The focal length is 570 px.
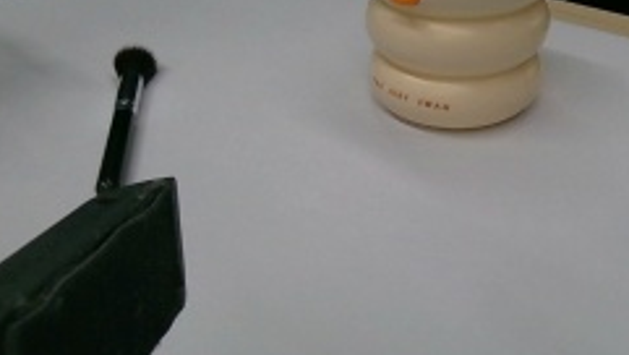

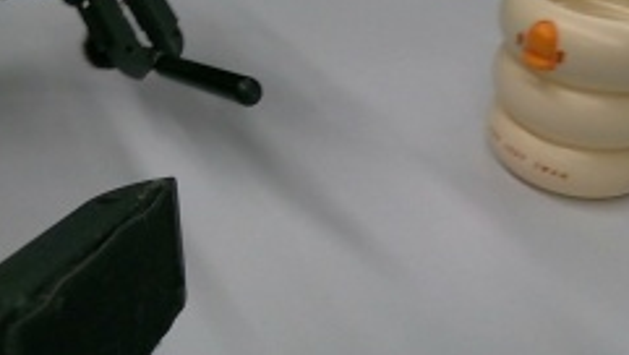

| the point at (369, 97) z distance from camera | 37.4 centimeters |
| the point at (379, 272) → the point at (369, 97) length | 14.7 centimeters |
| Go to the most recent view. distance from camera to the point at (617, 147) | 25.3 centimeters |
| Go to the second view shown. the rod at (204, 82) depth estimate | 24.8 centimeters |
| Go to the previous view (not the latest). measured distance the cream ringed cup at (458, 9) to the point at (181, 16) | 28.9 centimeters |
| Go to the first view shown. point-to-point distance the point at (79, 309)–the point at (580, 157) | 26.5 centimeters |
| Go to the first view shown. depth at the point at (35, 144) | 34.6 centimeters |
